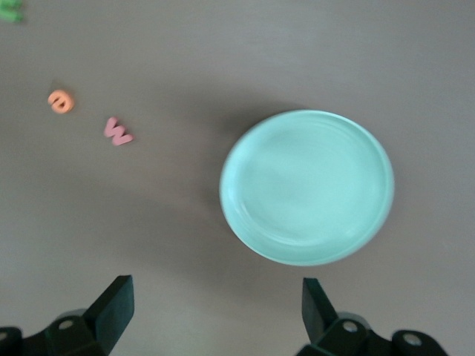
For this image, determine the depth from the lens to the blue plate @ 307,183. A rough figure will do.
about 356mm
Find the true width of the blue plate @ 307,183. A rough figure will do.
about 200mm
